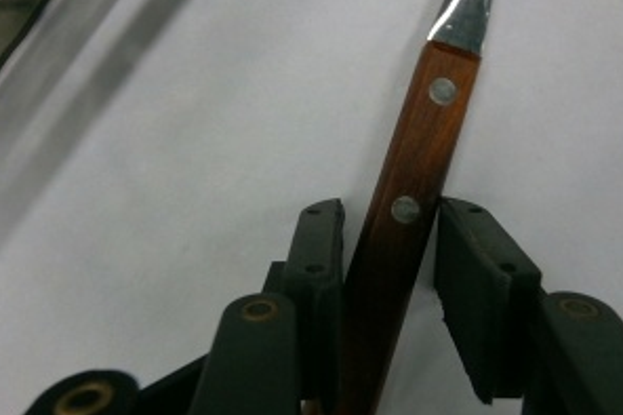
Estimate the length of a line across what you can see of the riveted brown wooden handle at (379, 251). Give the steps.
True span ~ 1.2 cm
Edges: (358, 245), (419, 263)
Span in the image = sqrt((419 - 358)**2 + (263 - 245)**2) = 64 px
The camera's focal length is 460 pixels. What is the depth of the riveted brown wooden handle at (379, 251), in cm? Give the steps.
Distance from the camera = focal length * true span / span in the image = 460 * 1.2 / 64 = 8.6 cm
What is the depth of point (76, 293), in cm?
11.0
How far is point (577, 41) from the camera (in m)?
0.106
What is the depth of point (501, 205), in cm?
10.8
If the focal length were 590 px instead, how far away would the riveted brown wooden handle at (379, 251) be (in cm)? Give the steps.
Distance from the camera = focal length * true span / span in the image = 590 * 1.2 / 64 = 11.1 cm
